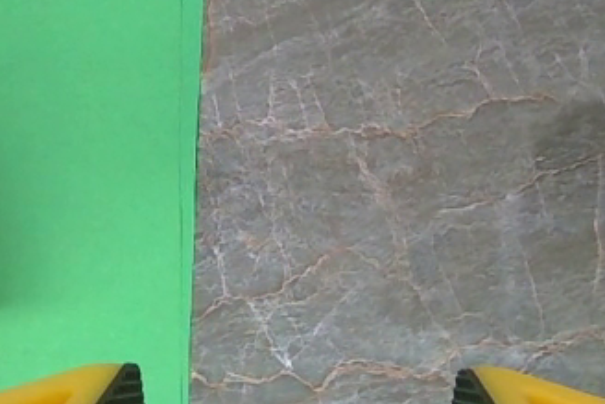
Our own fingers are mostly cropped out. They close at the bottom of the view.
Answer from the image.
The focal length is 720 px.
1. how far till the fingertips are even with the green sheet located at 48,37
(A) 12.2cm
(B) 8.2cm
A
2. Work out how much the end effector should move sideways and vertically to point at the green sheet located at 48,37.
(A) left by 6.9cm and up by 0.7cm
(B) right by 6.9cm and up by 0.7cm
A
